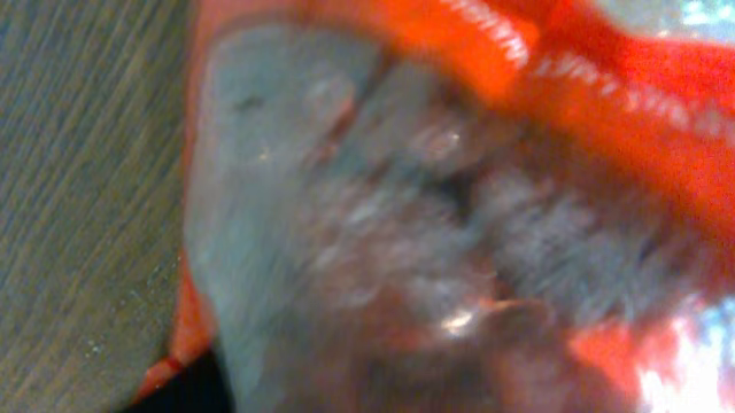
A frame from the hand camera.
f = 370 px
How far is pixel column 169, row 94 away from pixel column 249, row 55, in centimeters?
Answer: Approximately 2.4 cm.
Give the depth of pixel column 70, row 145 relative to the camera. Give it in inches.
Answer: Approximately 3.9 in.
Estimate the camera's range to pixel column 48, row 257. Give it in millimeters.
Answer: Approximately 115 mm.
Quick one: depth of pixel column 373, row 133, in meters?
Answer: Approximately 0.083 m.
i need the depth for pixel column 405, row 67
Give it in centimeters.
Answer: Approximately 7.8 cm.
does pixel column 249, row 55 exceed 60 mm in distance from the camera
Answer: Yes.
